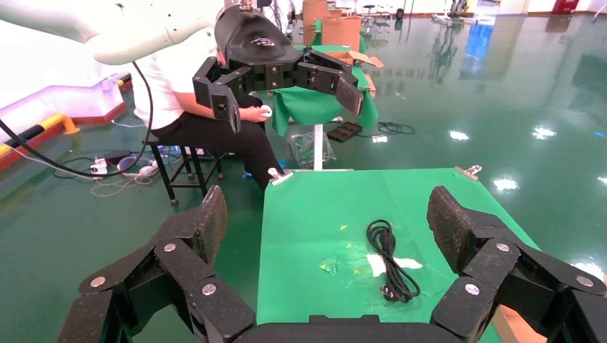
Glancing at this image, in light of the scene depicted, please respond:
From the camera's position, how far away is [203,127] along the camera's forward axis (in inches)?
46.91

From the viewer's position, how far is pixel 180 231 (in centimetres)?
10.7

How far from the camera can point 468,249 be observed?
111 mm

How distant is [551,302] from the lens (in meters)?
0.088

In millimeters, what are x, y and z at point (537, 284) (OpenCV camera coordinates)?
(67, 32, 89)

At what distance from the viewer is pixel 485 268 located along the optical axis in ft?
0.283

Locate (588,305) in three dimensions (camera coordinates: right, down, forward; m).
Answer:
(0.070, 0.032, 0.077)

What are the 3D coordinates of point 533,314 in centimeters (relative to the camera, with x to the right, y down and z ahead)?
(6.9, 4.2, 9.3)

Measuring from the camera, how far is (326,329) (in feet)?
0.222

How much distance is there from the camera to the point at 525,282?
0.299 ft

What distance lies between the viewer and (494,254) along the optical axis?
0.092 m

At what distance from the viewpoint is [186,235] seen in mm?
105
